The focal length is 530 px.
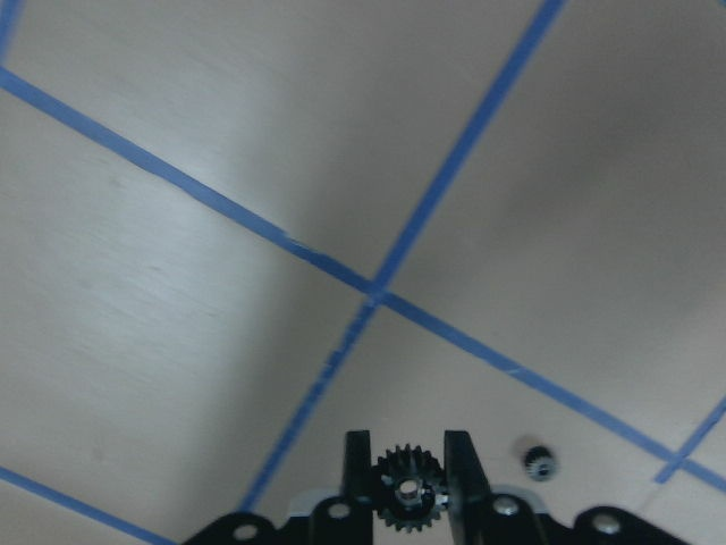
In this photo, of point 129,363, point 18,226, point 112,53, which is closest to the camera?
point 112,53

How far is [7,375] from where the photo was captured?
1.094 feet

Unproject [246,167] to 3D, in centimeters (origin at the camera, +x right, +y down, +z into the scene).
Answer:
(-6.8, -6.1, 29.9)

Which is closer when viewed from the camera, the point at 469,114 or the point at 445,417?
the point at 469,114

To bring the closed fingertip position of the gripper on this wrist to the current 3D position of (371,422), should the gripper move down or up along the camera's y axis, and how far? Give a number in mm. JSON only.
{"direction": "down", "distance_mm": 41}

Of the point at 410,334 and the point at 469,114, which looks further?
the point at 410,334

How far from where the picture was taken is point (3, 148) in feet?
0.96

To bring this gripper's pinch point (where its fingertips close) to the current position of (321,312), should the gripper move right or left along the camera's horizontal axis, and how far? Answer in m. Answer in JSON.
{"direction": "left", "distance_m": 0.040}

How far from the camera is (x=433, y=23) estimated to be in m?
0.28

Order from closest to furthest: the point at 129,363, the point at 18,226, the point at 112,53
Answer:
the point at 112,53, the point at 18,226, the point at 129,363

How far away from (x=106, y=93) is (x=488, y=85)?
209mm

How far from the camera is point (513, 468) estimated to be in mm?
364

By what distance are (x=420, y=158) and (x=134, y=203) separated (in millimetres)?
167

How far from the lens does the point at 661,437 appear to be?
0.36 m

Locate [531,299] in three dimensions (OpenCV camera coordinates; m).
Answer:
(0.103, 0.015, 0.328)

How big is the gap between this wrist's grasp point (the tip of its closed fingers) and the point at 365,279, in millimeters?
170

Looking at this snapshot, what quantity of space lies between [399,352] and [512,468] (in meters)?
0.12

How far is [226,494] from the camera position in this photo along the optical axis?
0.36 metres

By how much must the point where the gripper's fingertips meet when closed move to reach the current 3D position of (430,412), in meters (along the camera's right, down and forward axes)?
(0.030, 0.034, 0.189)

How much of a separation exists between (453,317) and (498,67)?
147 millimetres

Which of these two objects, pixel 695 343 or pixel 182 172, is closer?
pixel 182 172

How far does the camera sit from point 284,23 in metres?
0.28

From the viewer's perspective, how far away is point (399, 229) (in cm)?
31.2

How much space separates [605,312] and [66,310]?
13.16 inches

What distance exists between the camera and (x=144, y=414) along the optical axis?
1.130 ft

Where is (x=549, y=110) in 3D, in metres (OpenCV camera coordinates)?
(0.103, -0.092, 0.295)

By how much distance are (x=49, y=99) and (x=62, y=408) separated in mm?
192
